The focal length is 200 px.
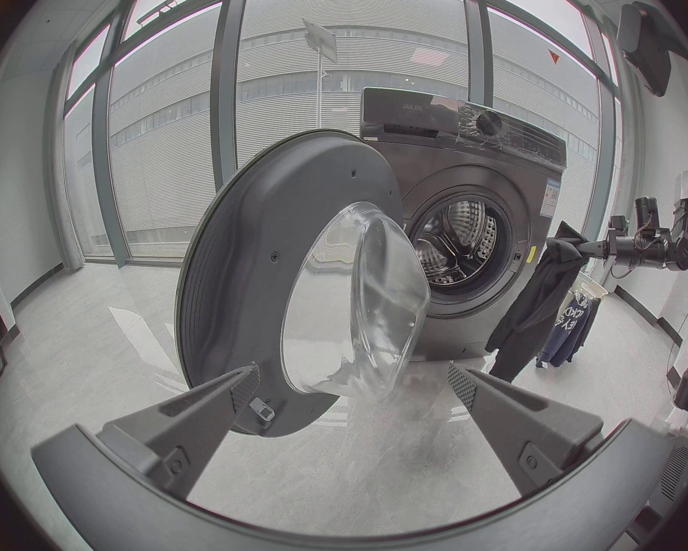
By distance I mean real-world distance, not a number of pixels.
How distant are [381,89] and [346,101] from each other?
2.690ft

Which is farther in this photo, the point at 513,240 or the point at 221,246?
the point at 513,240

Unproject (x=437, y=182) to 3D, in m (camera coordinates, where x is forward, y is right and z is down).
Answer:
(0.413, 0.219, -0.216)

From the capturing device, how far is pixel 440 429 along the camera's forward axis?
49.1cm

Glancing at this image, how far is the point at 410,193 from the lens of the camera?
0.43 metres

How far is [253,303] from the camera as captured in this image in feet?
0.47

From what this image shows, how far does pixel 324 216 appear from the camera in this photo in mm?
186

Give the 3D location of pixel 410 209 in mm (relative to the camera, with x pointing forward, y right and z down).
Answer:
(453, 160, -157)

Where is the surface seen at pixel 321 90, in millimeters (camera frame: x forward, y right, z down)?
(865, -132, -1039)

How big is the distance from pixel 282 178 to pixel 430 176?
1.303 feet

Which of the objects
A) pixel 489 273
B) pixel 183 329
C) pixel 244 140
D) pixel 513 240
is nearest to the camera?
pixel 183 329

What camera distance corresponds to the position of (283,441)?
0.47 metres

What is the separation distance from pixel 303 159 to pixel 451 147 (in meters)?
0.40

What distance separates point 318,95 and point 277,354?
1297 millimetres

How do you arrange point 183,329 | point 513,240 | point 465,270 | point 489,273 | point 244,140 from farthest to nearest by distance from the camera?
point 244,140, point 465,270, point 489,273, point 513,240, point 183,329

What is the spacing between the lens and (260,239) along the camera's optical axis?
0.13 m

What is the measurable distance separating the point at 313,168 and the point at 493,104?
4.307ft

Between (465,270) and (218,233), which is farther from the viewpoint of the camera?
(465,270)

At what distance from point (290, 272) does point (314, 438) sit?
57.4 centimetres

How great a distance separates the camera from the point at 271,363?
17.8 centimetres

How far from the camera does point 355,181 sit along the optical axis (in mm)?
212

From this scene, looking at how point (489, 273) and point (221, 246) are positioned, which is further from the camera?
point (489, 273)

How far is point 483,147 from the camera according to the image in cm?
34.7
